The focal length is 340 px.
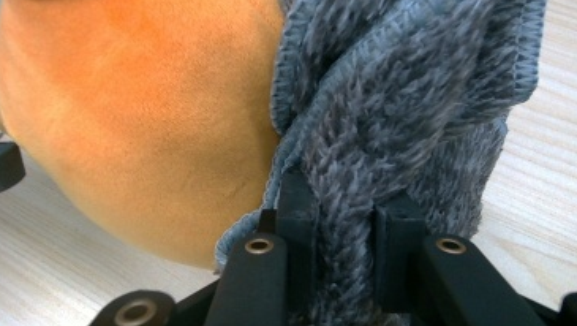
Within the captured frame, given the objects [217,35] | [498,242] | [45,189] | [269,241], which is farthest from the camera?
[45,189]

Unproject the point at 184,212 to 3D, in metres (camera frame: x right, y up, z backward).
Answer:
(-0.034, -0.016, -0.113)

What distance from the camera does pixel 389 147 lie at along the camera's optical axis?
7.6 centimetres

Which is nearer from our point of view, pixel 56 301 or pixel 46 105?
pixel 46 105

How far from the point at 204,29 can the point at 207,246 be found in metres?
0.069

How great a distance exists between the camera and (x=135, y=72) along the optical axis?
0.107 metres

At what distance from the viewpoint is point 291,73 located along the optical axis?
8.3 cm

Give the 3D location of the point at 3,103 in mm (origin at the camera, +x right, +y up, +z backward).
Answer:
(-98, 20, -123)

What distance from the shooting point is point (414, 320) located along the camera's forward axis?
7.3cm

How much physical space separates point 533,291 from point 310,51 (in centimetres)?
16.3

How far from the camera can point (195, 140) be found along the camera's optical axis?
0.111 metres

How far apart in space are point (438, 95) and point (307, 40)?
31 mm

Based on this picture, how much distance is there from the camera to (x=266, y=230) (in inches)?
3.17

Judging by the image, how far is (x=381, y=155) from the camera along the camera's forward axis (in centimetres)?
7.7

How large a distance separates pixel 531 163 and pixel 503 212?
35 mm

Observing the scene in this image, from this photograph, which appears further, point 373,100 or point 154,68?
point 154,68

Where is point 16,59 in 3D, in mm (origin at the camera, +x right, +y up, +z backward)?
(-87, 33, -115)

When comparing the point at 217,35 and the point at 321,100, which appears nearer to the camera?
the point at 321,100

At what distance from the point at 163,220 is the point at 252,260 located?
71 mm

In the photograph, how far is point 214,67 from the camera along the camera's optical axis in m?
0.105

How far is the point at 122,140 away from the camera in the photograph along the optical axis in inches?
4.41

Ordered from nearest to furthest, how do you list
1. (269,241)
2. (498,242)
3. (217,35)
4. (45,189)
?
(269,241) → (217,35) → (498,242) → (45,189)

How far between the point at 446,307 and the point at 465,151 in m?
0.051
